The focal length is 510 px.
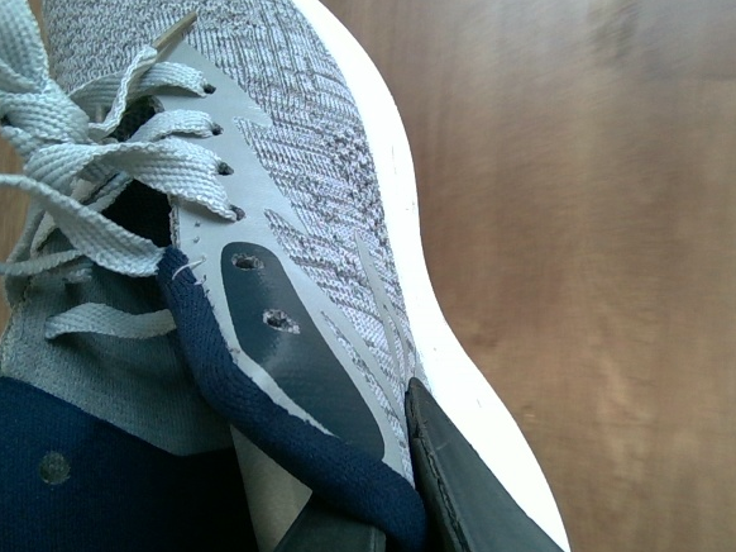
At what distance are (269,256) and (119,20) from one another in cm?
8.0

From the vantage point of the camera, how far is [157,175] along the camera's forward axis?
0.083 metres

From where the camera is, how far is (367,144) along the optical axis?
0.418 ft

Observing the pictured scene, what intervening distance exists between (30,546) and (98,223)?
55mm

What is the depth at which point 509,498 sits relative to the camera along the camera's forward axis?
0.066 m

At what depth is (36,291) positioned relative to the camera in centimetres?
9.5

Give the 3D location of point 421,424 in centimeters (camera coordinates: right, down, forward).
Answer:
(0.8, 2.3, 7.8)

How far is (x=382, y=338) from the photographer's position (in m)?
0.088

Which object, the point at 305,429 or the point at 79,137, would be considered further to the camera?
the point at 79,137

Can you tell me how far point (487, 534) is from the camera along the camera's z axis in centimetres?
6.0

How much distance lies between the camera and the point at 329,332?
0.077 metres

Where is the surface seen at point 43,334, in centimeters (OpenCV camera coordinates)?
(-6.2, 1.1, 9.3)

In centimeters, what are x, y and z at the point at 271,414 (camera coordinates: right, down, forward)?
(-1.2, 1.7, 6.3)

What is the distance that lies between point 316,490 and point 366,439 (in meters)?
0.012

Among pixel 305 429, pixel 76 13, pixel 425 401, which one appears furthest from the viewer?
pixel 76 13

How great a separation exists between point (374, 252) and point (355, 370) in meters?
0.036

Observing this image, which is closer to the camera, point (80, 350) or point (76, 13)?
point (80, 350)

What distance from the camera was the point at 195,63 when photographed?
0.110 meters

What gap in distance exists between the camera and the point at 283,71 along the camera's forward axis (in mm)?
118

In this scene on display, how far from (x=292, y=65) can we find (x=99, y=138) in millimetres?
48

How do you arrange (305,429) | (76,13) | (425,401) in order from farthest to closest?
(76,13), (425,401), (305,429)

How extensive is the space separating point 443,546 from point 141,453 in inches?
2.41
